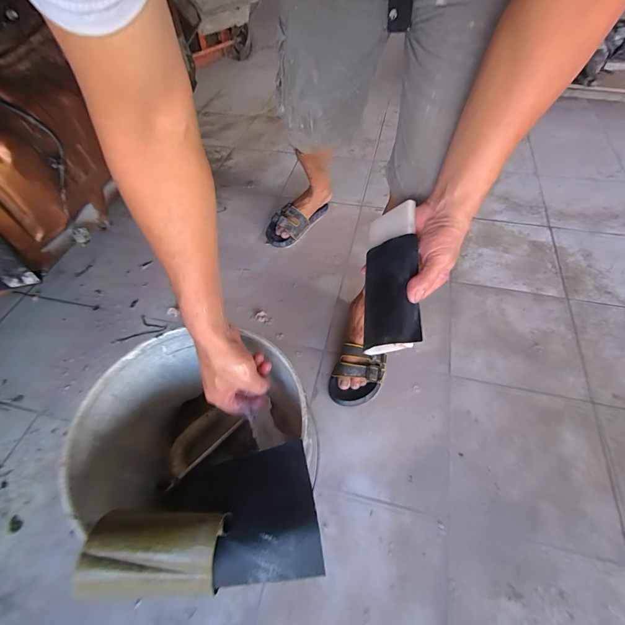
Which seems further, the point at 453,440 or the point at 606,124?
the point at 606,124

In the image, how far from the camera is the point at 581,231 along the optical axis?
1070 millimetres

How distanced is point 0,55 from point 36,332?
0.654 meters

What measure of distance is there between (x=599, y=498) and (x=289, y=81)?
3.074 feet

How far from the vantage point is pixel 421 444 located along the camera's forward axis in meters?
0.703

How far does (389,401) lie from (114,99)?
0.690 meters

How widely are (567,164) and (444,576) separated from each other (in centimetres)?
142.0

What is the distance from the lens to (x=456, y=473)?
0.672 meters

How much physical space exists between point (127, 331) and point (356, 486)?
68.8 centimetres

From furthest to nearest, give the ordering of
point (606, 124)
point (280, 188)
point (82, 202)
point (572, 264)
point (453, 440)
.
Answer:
point (606, 124), point (280, 188), point (572, 264), point (453, 440), point (82, 202)

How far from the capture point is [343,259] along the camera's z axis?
3.419 feet

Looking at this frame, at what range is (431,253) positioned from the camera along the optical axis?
1.356ft

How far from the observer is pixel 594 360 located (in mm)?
793

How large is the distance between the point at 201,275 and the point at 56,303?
849mm

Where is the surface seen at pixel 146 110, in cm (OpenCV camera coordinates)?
(-13.5, -16.4, 28.2)

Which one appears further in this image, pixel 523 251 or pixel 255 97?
pixel 255 97

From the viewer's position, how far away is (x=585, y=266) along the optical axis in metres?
0.966

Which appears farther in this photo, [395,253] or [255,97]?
[255,97]

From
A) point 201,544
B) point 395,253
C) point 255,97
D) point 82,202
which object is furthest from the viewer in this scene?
point 255,97

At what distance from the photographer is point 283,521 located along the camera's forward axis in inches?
14.27

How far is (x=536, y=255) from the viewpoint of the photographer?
3.351 ft

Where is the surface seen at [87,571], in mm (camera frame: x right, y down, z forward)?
(-226, 260, 349)

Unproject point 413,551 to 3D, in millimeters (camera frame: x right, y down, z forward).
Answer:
(176, 418, 608)
